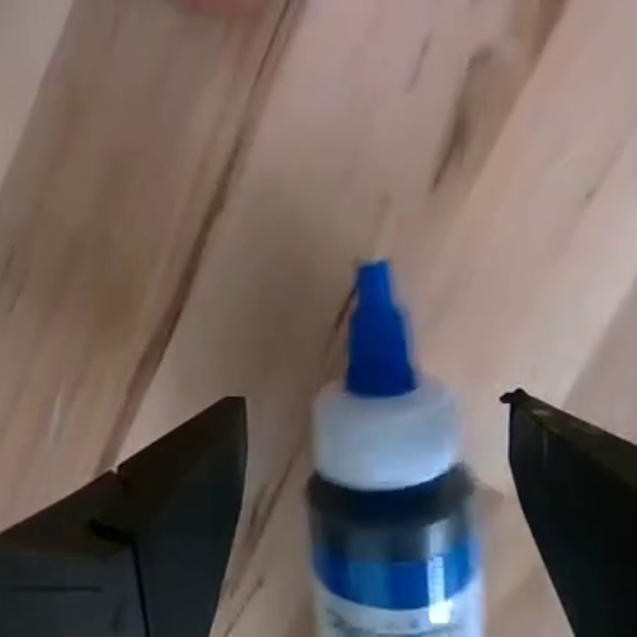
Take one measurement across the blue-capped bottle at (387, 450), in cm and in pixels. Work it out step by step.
Physical span ~ 2.7 cm
Edges: (315, 456), (456, 446)
Apparent span = sqrt((456 - 315)**2 + (456 - 446)**2) = 141 px
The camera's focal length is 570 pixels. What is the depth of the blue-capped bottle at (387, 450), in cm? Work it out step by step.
Depth = focal length * physical span / apparent span = 570 * 2.7 / 141 = 10.9 cm
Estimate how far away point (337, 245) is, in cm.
12.1
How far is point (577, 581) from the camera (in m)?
0.082
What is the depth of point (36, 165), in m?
0.113
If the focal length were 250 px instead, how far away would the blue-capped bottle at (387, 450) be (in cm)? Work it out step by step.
Depth = focal length * physical span / apparent span = 250 * 2.7 / 141 = 4.8 cm
